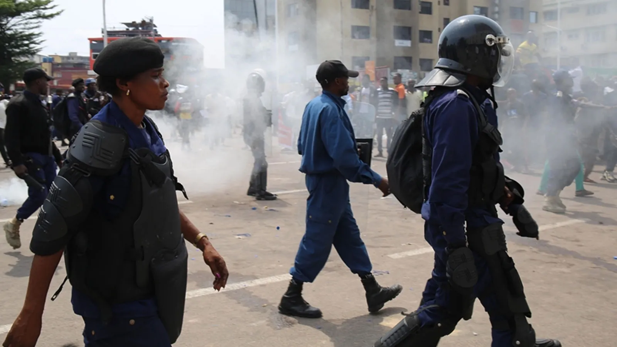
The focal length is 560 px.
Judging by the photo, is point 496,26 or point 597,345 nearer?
point 496,26

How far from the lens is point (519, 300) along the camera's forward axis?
2463mm

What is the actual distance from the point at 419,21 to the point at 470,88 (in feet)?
39.3

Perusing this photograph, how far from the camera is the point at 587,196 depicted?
8.33 m

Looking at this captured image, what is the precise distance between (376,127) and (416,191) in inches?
428

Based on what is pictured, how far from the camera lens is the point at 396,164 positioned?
8.77 ft

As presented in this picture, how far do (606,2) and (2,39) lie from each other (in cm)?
3291

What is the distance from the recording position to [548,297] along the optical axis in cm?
417

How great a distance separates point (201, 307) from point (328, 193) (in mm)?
1256

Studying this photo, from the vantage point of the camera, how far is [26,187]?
887 centimetres

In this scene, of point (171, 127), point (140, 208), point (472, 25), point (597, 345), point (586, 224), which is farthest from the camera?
point (171, 127)

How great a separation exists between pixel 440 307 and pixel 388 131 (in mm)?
10861

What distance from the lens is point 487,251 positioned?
243cm

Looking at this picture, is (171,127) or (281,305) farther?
(171,127)

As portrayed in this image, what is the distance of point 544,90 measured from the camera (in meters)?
10.3

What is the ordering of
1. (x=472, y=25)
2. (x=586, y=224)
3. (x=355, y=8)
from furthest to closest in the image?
(x=355, y=8), (x=586, y=224), (x=472, y=25)

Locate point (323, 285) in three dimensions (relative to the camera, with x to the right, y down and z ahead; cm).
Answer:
(12, 91, 448)

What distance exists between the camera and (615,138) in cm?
980

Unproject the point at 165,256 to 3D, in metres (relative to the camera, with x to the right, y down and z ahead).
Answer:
(-0.50, 0.29, 1.93)

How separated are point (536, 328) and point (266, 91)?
10.4 m

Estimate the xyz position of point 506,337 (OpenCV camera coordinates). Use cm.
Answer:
(89, 74, 251)

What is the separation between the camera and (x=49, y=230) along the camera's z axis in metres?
1.74

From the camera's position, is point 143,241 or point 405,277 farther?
point 405,277
